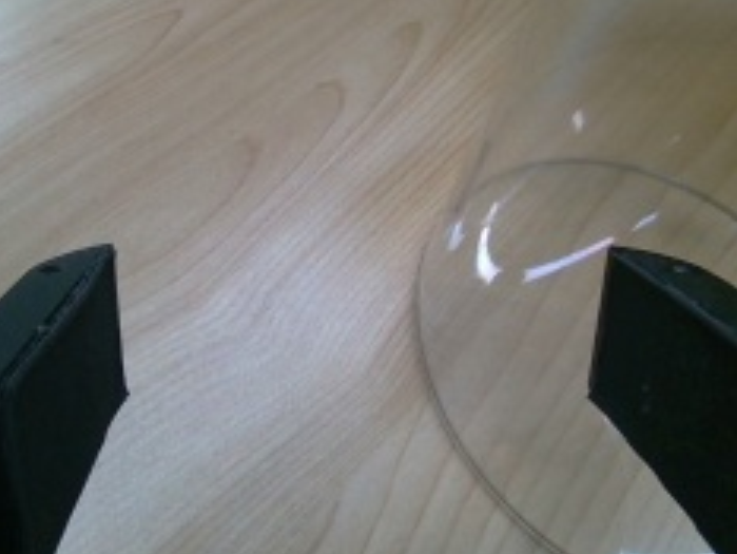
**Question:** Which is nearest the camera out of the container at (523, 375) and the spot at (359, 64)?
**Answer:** The container at (523, 375)

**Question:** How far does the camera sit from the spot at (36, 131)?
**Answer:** 8.0 inches

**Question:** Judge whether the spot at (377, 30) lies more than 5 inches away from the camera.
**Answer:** Yes

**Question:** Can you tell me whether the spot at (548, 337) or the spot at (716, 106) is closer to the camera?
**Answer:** The spot at (548, 337)

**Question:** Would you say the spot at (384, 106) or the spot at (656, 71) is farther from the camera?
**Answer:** The spot at (656, 71)

